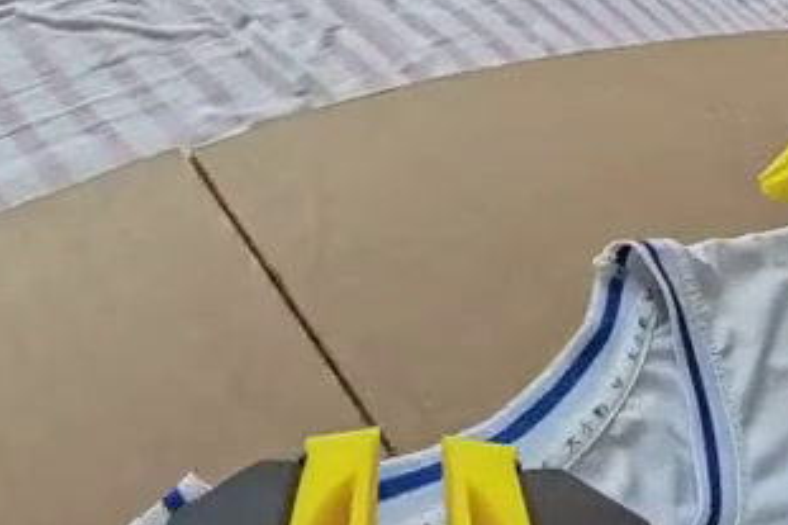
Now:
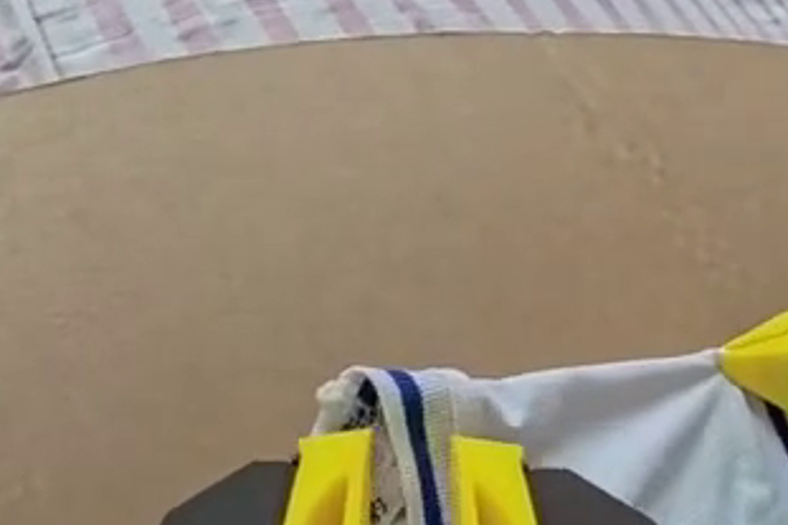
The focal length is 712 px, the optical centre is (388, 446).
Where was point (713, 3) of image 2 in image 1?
[726, 7]
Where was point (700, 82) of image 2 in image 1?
[737, 64]
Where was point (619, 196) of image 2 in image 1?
[711, 142]
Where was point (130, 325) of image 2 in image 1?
[475, 224]
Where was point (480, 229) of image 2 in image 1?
[641, 166]
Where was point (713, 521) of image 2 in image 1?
out of view
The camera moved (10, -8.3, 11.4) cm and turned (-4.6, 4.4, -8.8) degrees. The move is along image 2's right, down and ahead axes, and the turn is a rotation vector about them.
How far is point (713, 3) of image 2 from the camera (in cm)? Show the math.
Match in image 1: (726, 7)
Lens distortion: too large to triangulate
Depth by eye ≈ 40.8 cm
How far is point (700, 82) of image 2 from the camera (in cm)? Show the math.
Match in image 1: (737, 64)
Lens distortion: too large to triangulate
Depth by eye ≈ 32.2 cm
